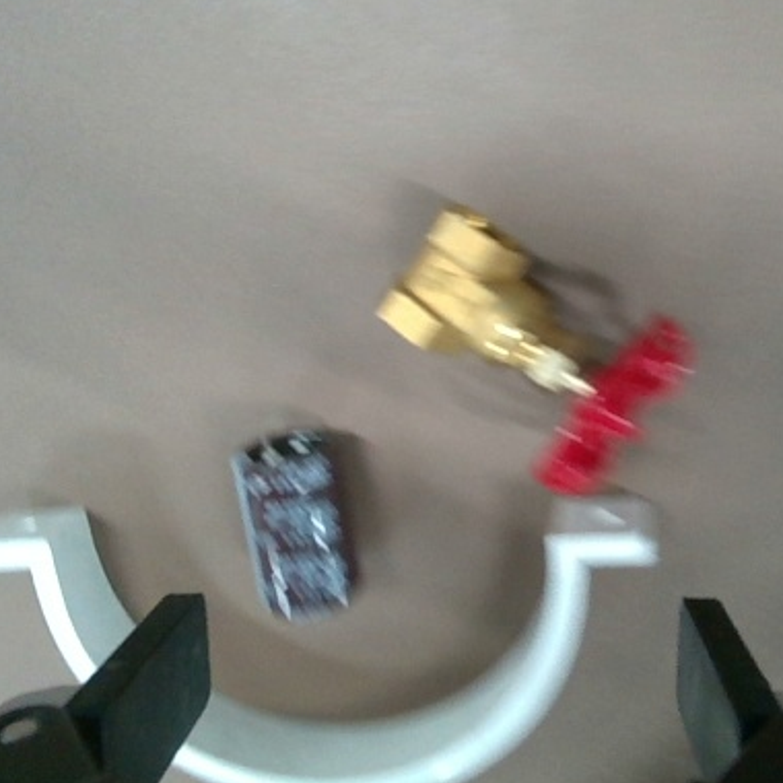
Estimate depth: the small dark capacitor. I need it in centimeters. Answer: Around 21.8 cm.
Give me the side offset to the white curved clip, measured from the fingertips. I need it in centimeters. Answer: Left by 3.6 cm.
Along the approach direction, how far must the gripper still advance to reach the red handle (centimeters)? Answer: Around 2.2 cm.
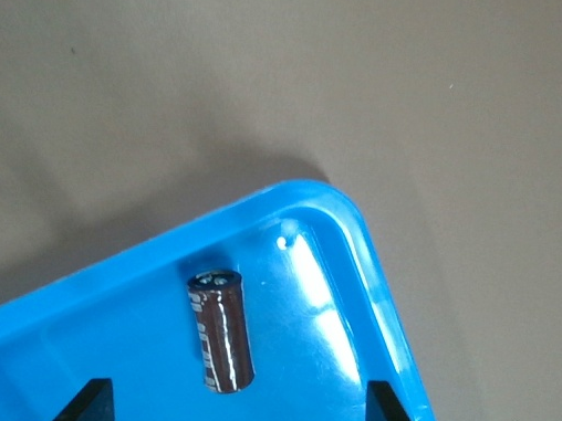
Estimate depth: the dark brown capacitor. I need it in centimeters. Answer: Around 22.1 cm.
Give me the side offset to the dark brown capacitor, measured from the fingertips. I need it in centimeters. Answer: Left by 1.4 cm.
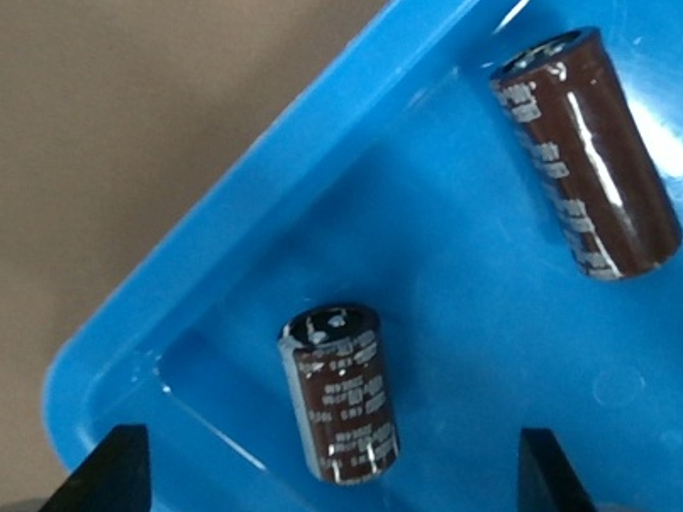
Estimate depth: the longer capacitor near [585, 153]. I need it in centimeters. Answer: Around 16.1 cm.
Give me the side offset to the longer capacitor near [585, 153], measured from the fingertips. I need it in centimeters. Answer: Right by 6.2 cm.
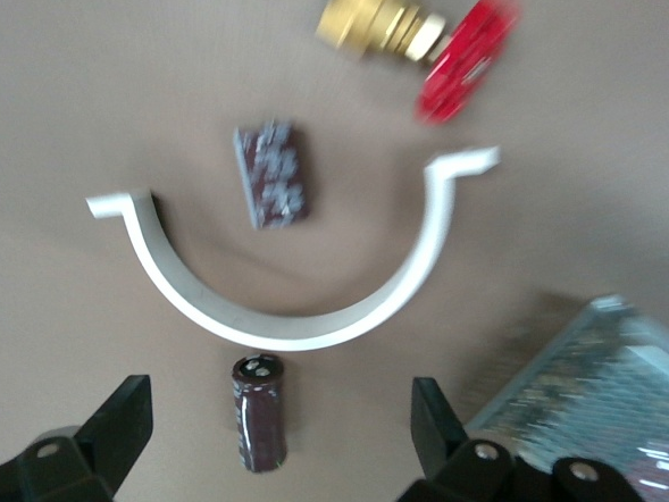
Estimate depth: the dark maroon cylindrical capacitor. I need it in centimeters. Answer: Around 24.5 cm.
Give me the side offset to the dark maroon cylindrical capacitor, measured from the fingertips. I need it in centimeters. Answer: Left by 1.8 cm.
